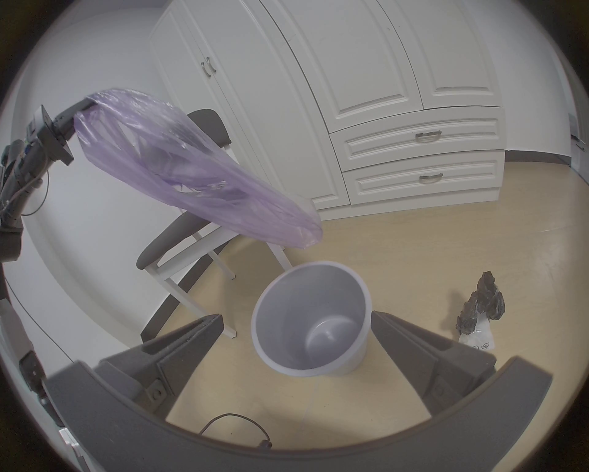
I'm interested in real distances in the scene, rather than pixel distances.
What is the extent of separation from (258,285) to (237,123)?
0.824m

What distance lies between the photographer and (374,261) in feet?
1.853

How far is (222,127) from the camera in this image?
530 millimetres

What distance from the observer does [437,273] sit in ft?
1.320

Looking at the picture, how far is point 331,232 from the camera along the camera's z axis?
0.824 meters

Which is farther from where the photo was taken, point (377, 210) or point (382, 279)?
point (377, 210)

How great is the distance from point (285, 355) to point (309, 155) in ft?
2.495

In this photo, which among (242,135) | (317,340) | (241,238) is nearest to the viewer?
(317,340)

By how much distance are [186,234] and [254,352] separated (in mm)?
438

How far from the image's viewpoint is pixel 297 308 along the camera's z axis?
0.407 m

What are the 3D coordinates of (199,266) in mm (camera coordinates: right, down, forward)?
(-698, 220, 1046)

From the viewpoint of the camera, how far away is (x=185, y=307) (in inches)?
32.05

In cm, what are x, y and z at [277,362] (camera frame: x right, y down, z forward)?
(-2.8, 20.4, 21.7)

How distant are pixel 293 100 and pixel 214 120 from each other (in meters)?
0.338

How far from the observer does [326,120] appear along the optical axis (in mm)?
567

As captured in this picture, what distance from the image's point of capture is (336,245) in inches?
28.74

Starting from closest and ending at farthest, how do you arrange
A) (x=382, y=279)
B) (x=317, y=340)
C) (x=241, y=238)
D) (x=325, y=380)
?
(x=325, y=380) < (x=317, y=340) < (x=382, y=279) < (x=241, y=238)

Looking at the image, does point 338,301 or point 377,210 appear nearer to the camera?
point 338,301

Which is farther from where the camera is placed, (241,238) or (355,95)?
(241,238)

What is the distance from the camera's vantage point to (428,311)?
0.340 m

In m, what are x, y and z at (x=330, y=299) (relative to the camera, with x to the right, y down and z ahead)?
(0.095, 0.165, 0.400)

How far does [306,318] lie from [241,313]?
33.9 centimetres

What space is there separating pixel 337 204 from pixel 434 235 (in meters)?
0.481
